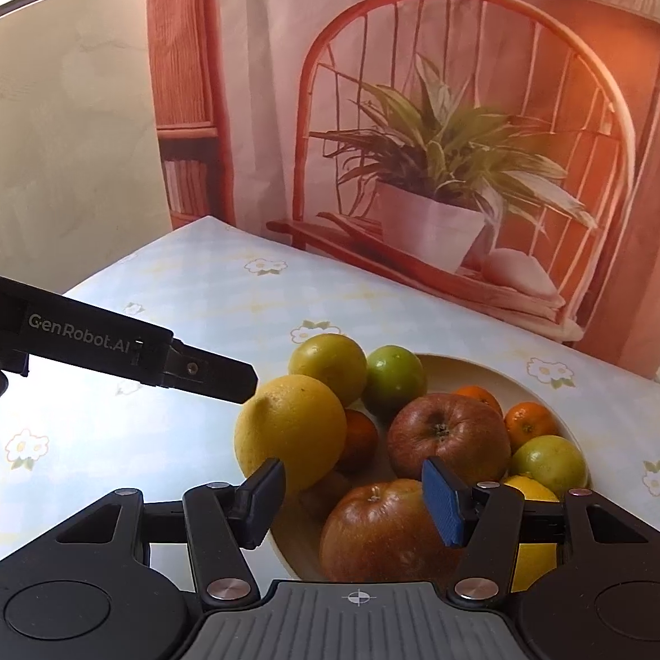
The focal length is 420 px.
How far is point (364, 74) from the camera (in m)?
0.392
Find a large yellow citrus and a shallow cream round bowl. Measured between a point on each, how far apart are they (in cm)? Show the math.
Large yellow citrus: at (293, 419), depth ≈ 19.6 cm
Shallow cream round bowl: at (296, 531), depth ≈ 20.8 cm
Difference in the image plane ≈ 6.1 cm
Depth difference = 20.8 - 19.6 = 1.2 cm
Total distance = √(difference in the image plane² + depth difference²) = √(6.1² + 1.2²) = 6.2 cm
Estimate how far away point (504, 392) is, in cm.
28.1
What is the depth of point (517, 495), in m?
0.090
